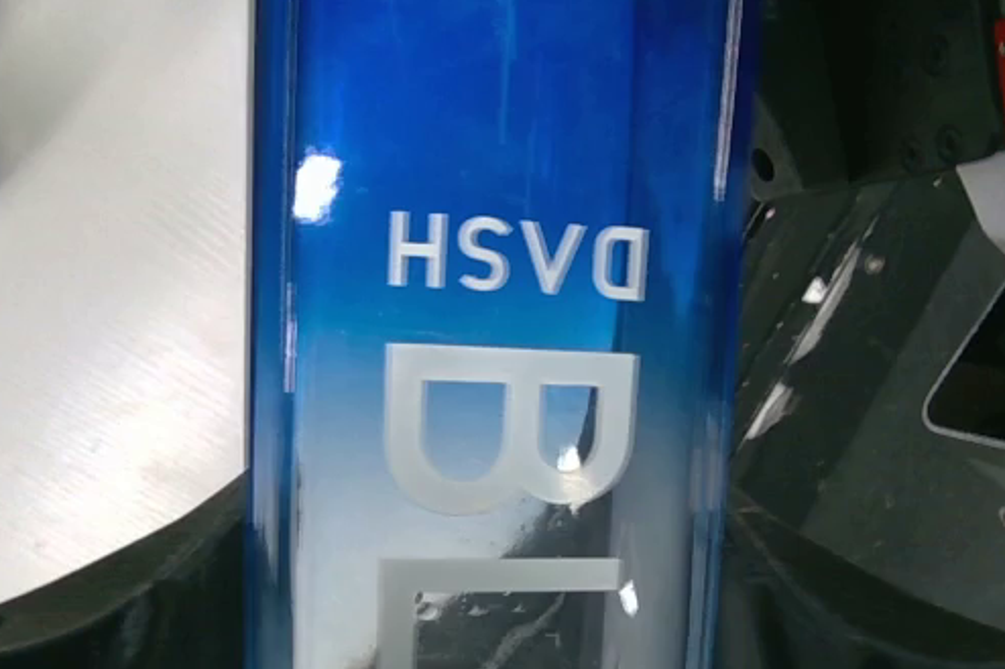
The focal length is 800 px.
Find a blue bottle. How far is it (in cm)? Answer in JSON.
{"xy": [503, 82], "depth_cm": 9.2}
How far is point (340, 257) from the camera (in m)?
0.091
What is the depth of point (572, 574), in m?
0.100
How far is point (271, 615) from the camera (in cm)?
9.4
